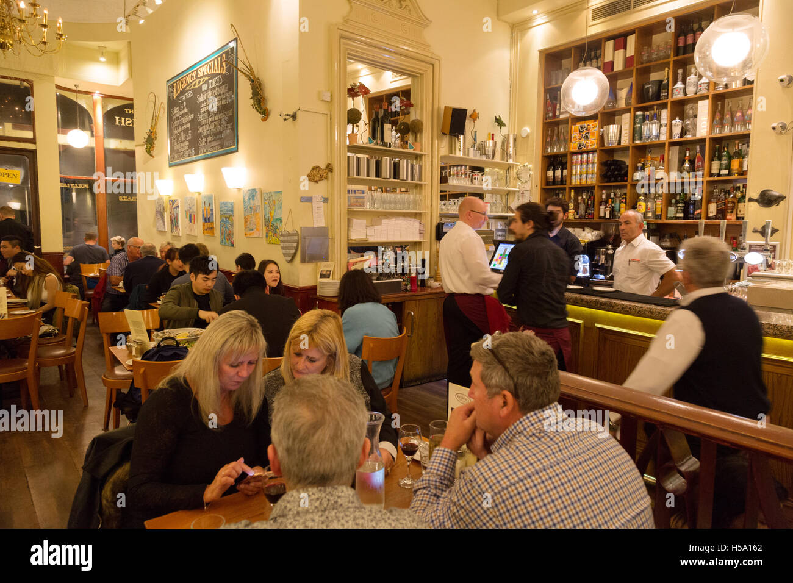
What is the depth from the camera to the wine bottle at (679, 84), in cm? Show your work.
Edges: (678, 69), (678, 97)
Physical span parallel to the image plane ≈ 32.0 cm
Span in pixels = 97 - 69 = 28 px
Focal length ≈ 520 px
Distance from the camera = focal length × physical span / span in pixels = 520 × 32.0 / 28 = 594.3 cm
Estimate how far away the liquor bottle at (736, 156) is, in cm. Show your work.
Edges: (736, 141), (736, 175)
Physical span parallel to the image plane ≈ 36.3 cm
Span in pixels = 175 - 141 = 34 px
Distance from the camera = focal length × physical span / span in pixels = 520 × 36.3 / 34 = 555.2 cm
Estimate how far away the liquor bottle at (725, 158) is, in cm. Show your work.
Edges: (726, 144), (724, 176)
Physical span parallel to the image plane ≈ 34.6 cm
Span in pixels = √((726 - 724)² + (176 - 144)²) = 32 px
Distance from the camera = focal length × physical span / span in pixels = 520 × 34.6 / 32 = 562.2 cm
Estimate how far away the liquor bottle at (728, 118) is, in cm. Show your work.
Edges: (728, 100), (727, 132)
Physical span parallel to the image plane ≈ 35.4 cm
Span in pixels = √((728 - 727)² + (132 - 100)²) = 32 px
Distance from the camera = focal length × physical span / span in pixels = 520 × 35.4 / 32 = 575.2 cm
